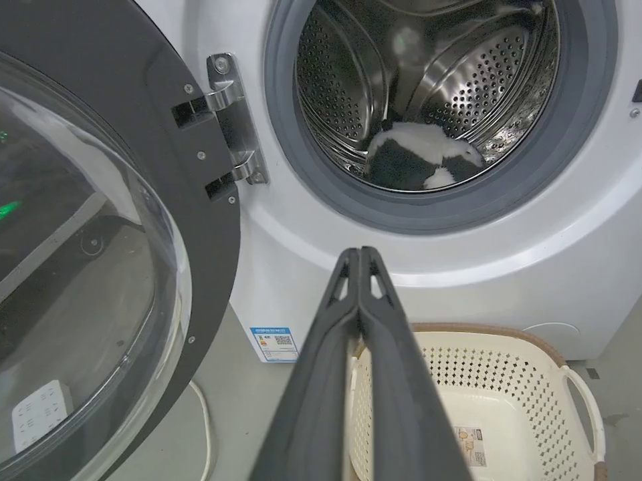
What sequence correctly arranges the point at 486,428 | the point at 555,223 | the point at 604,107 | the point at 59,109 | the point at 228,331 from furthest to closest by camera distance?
the point at 228,331 > the point at 486,428 > the point at 555,223 > the point at 604,107 > the point at 59,109

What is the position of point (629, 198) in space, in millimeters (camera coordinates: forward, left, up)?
(334, -353, 49)

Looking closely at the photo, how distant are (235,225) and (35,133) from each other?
7.71 inches

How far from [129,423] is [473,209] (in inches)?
16.17

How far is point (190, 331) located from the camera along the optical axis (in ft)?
1.195

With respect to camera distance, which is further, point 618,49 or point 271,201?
point 271,201

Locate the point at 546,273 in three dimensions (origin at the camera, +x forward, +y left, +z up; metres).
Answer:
(0.413, -0.307, -0.044)

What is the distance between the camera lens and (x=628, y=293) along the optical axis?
16.35 inches

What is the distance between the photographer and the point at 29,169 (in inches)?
9.51

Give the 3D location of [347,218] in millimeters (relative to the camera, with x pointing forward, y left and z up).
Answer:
(443, -36, 30)

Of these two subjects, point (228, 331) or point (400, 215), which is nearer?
point (400, 215)

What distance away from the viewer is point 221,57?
347mm

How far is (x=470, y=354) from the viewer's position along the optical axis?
503mm

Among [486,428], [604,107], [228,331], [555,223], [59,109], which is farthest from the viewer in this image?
[228,331]

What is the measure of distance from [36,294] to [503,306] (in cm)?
53.8

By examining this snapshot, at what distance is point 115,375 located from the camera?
0.330 meters

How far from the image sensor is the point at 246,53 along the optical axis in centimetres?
34.5

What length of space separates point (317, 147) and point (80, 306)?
296 mm

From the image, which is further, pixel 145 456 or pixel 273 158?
pixel 145 456

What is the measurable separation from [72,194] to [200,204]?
0.105 metres

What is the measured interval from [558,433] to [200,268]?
1.667 ft

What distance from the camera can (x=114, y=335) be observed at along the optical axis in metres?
0.336

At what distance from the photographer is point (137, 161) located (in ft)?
0.962
